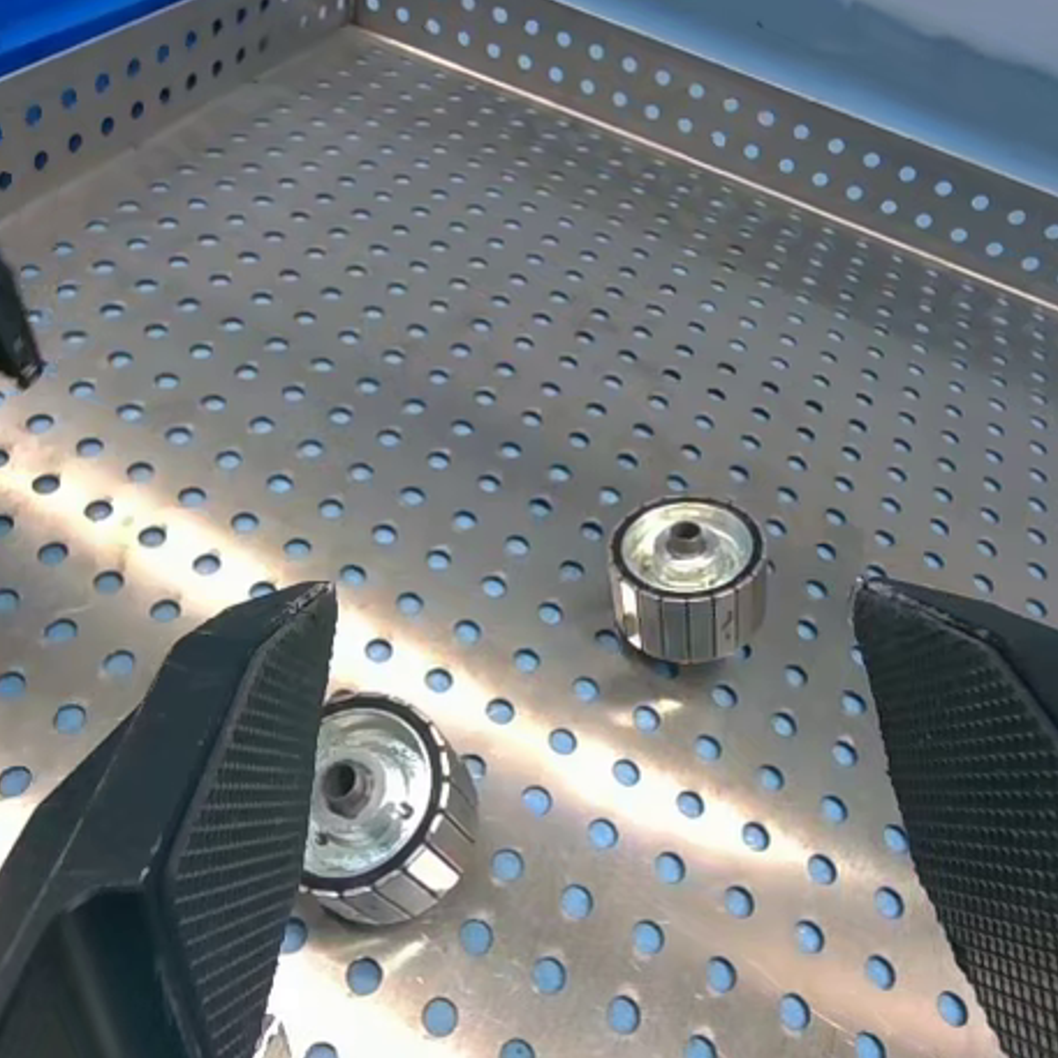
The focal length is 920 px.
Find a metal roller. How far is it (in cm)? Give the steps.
Location: (684, 554)
Endpoints: (687, 498), (687, 660)
Span in the image = 660 - 498 = 162 px
Actual span: about 4.3 cm
Distance from the camera = focal length * actual span / span in the image = 920 * 4.3 / 162 = 24.4 cm
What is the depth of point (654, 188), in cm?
41.0
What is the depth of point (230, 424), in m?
0.26
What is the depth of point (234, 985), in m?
0.07
